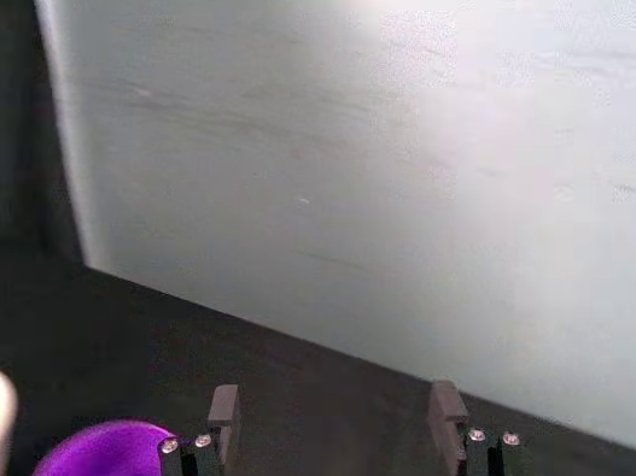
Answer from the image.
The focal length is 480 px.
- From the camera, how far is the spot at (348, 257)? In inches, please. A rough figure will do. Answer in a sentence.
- In this image, the depth of the spot at (348, 257) is roughly 30 inches.
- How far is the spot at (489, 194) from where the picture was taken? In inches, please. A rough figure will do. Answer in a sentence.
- Along the camera's viewing axis, the spot at (489, 194) is 25 inches out.
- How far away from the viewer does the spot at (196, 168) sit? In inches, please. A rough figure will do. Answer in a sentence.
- The camera sees the spot at (196, 168) at a depth of 33 inches.
